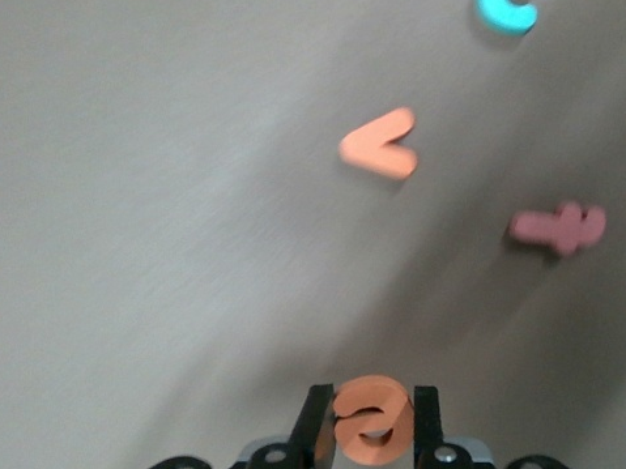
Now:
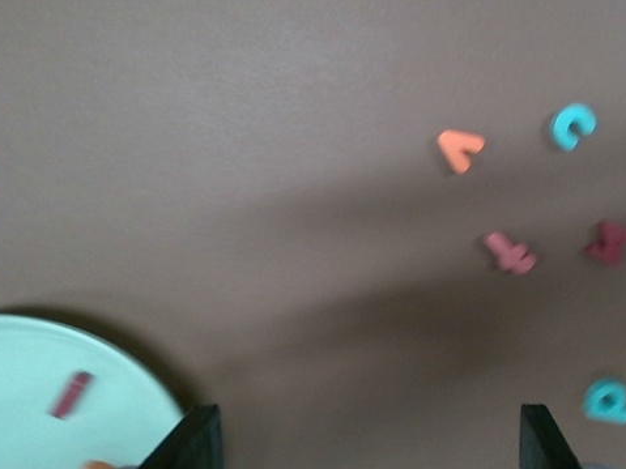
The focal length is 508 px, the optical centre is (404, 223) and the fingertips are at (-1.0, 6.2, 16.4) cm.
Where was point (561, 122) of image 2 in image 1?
[492, 1]
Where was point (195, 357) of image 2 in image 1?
out of view
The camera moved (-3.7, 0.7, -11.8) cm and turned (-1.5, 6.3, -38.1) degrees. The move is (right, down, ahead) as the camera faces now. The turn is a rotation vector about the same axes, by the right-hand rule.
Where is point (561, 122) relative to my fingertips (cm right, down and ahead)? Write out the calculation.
Match in image 1: (492, 1)
Lens distortion: small
Corrected for the turn = (492, 1) rotated by (1.5, -6.3, 38.1) degrees = (560, 75)
Disparity in y = 75 - 122 = -47 px
Pixels from centre = 75 - 223 = -148 px
Depth = (focal length * move down - pixels from centre * move ahead) / disparity = (508 * 0.7 - (-148) * (-11.8)) / (-47) = (355.6 - 1746.4) / (-47) = -1390.8 / (-47) = 29.6 cm
Right of the camera = (x - centre x) * depth / focal length = (561 - 404) * 29.6 / 508 = 9.1 cm
Down from the camera = (y - centre y) * depth / focal length = (122 - 223) * 29.6 / 508 = -5.9 cm
Offset = (right, down, depth) - fingertips = (9.1, -5.9, 29.6) - (-1.0, 6.2, 16.4) = (10.1, -12.1, 13.2) cm
Would the fingertips close on that exact spot? no
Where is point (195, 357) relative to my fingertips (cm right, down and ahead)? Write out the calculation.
Match in image 1: out of view, so can't triangulate
Depth by eye ~ 29.8 cm
Right of the camera = (x - centre x) * depth / focal length = (195 - 404) * 29.8 / 508 = -12.3 cm
Down from the camera = (y - centre y) * depth / focal length = (357 - 223) * 29.8 / 508 = 7.9 cm
Offset = (right, down, depth) - fingertips = (-12.3, 7.9, 29.8) - (-1.0, 6.2, 16.4) = (-11.3, 1.7, 13.4) cm
Would the fingertips close on that exact spot? no
